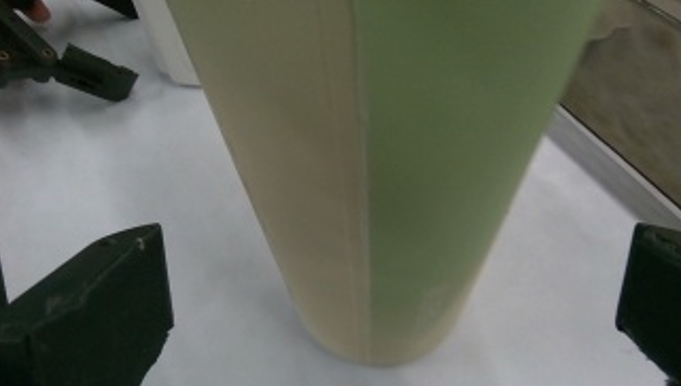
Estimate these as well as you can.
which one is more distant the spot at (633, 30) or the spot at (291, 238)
the spot at (633, 30)
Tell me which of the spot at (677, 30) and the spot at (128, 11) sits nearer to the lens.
the spot at (677, 30)
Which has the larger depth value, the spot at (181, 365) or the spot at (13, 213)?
the spot at (13, 213)
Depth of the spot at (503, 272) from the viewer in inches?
8.4 inches
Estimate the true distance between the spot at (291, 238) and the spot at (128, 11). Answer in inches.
11.8 inches
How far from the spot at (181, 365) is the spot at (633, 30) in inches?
9.8 inches
